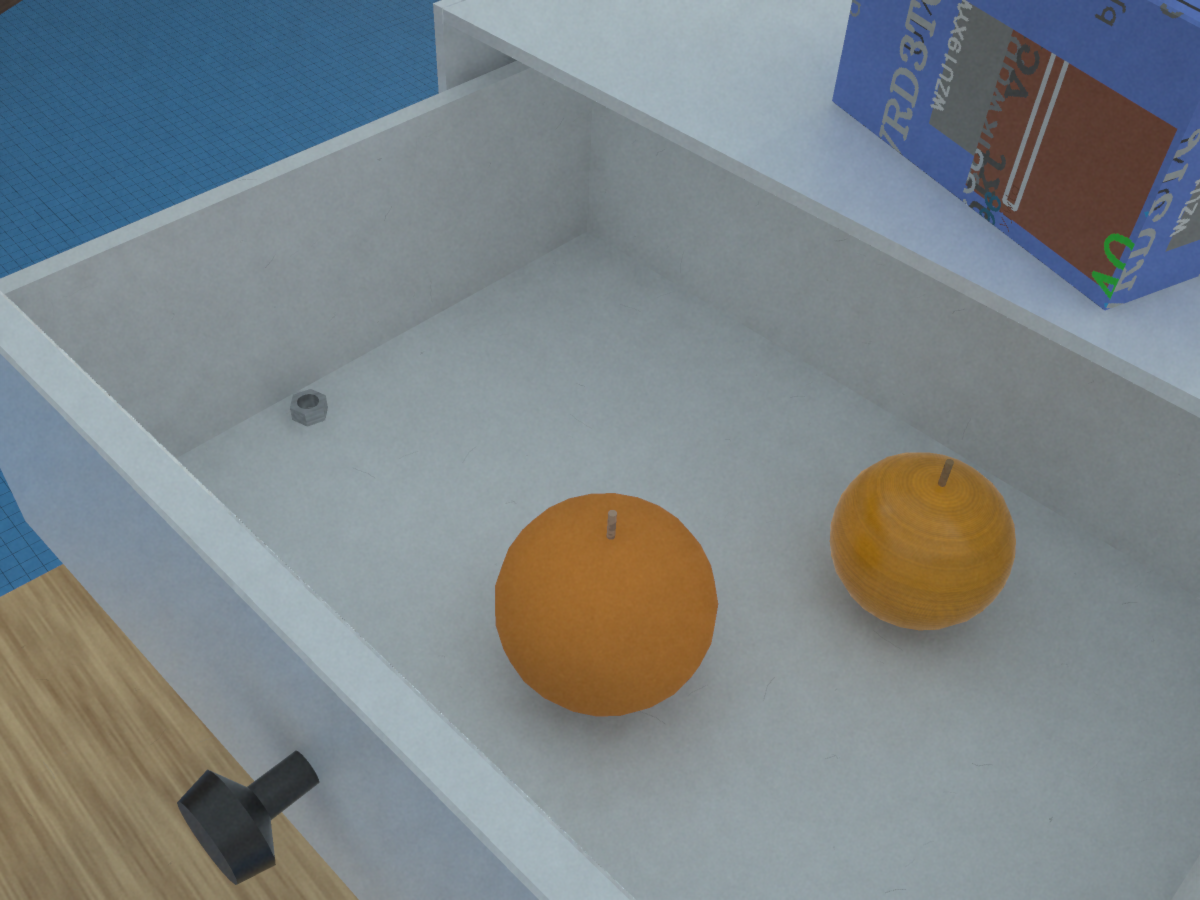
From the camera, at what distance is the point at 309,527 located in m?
0.41

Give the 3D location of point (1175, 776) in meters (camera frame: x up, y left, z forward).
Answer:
(-0.101, -0.178, 0.356)

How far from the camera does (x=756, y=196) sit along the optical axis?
461 millimetres

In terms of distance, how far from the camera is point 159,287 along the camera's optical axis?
1.270ft

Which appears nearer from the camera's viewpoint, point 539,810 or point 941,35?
point 539,810

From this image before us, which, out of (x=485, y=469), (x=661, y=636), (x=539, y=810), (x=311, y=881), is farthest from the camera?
(x=311, y=881)

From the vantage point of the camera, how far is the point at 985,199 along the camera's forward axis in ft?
1.12

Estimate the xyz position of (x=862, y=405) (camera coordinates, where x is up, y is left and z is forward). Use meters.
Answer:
(0.018, -0.107, 0.470)

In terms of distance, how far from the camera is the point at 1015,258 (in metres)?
0.33

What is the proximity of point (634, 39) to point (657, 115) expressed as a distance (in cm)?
5.5

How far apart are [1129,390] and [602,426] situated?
0.19 m

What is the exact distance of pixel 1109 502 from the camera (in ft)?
1.35

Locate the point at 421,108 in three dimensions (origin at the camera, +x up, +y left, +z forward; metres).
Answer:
(0.130, 0.068, 0.436)

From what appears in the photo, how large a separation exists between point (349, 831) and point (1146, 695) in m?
0.26

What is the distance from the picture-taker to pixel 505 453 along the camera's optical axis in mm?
442

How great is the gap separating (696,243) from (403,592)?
206 millimetres

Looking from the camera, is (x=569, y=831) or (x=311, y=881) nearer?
(x=569, y=831)

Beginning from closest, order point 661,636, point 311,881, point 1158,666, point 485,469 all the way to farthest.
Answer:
point 661,636 → point 1158,666 → point 485,469 → point 311,881

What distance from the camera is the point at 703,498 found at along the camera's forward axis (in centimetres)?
43.0

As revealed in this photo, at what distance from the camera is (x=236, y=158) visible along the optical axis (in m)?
2.37

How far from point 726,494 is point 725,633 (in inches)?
2.52

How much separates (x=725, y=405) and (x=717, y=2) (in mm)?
157
